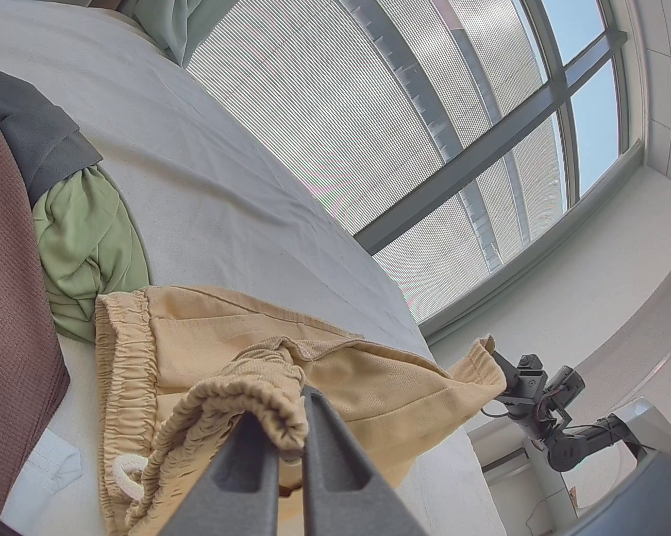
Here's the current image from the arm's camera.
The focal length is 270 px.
Estimate the extra distance from the camera to the spot at pixel x=328, y=135 compared with the spot at pixel x=147, y=33. In metres, please. No need to be exact. Number only. Answer: 0.59
What's the spatial distance between the spot at pixel x=324, y=179 and the spot at pixel x=311, y=143? In metres, please. No need to be exact. Number only. Answer: 0.20
Report the point-to-point distance between the spot at pixel x=492, y=438 and the spot at pixel x=147, y=33. In metres, please. No need to be exact. Number only. Answer: 3.34
Hey, which is nearer the camera, the spot at pixel x=492, y=438 or the spot at pixel x=311, y=143? Answer: spot at pixel x=311, y=143
Could you estimate how far the spot at pixel x=106, y=403 is from the camera? In metres, please. No need to be exact. Number only. Answer: 0.10
